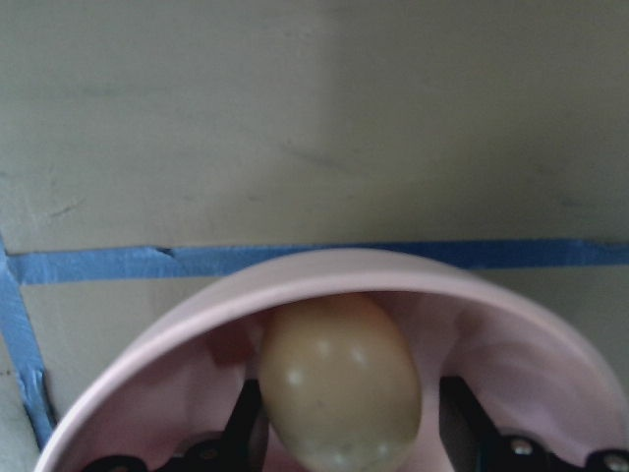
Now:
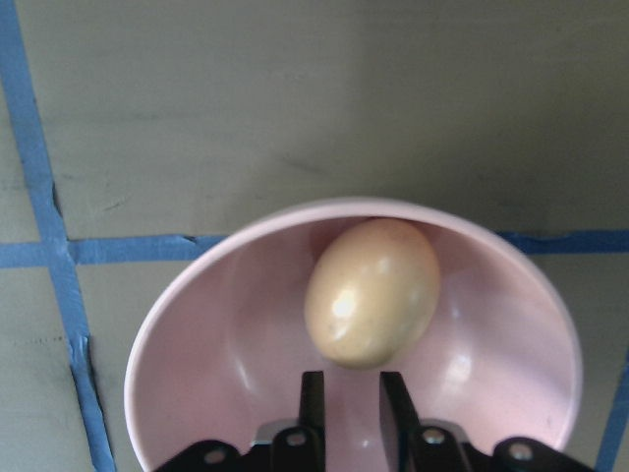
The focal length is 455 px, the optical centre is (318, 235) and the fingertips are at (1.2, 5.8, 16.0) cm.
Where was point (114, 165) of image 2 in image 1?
[60, 158]
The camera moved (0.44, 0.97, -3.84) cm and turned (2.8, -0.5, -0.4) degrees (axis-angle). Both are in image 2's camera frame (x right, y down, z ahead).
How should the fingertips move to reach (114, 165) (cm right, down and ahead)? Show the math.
In image 1: (60, 158)
Lens distortion: small
Without the rotation = (60, 158) rotated by (-2.8, 0.5, 0.4) degrees = (67, 179)
Shift in x = 67 - 114 = -47 px
Pixels from centre = 67 - 318 = -251 px
Depth = (focal length * move right - pixels from centre * move ahead) / shift = (455 * 0.44 - (-251) * (-3.84)) / (-47) = (200.2 - 963.84) / (-47) = -763.64 / (-47) = 16.2 cm
Right of the camera = (x - centre x) * depth / focal length = (114 - 318) * 16.2 / 455 = -7.3 cm
Down from the camera = (y - centre y) * depth / focal length = (165 - 235) * 16.2 / 455 = -2.5 cm
Offset = (right, down, depth) - fingertips = (-7.3, -2.5, 16.2) - (1.2, 5.8, 16.0) = (-8.5, -8.3, 0.2) cm
Between the fingers? no
